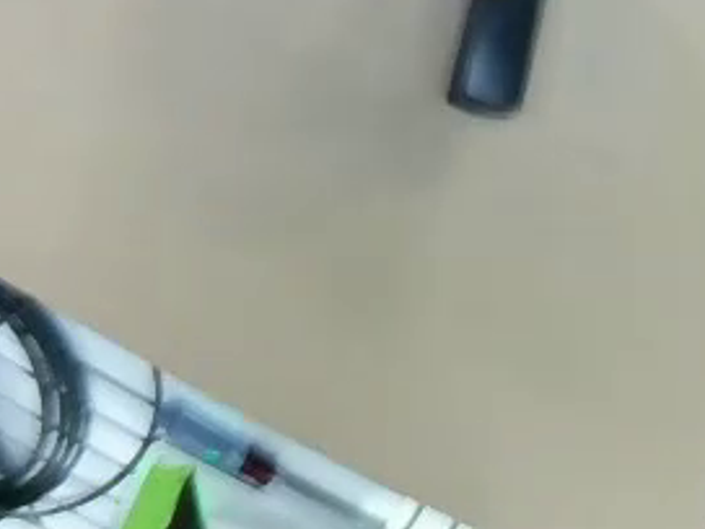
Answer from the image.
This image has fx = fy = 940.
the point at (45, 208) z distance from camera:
478 mm
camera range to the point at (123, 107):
461 mm
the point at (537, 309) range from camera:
477 mm
